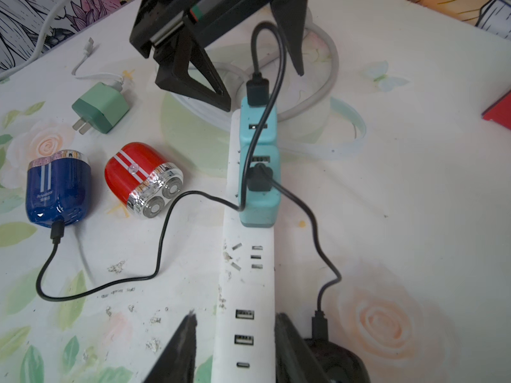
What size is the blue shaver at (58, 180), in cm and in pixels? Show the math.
Physical span ≈ 6.5 cm
Opposite edges: (58, 151), (58, 219)
Apparent span = 219 - 151 = 68 px
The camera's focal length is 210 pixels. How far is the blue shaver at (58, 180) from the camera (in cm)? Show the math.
Distance = focal length × physical span / apparent span = 210 × 6.5 / 68 = 20.1 cm
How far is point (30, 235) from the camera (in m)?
0.219
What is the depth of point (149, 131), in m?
0.253
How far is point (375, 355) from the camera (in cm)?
14.9
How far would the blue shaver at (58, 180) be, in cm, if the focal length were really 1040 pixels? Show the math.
Distance = focal length × physical span / apparent span = 1040 × 6.5 / 68 = 99.4 cm
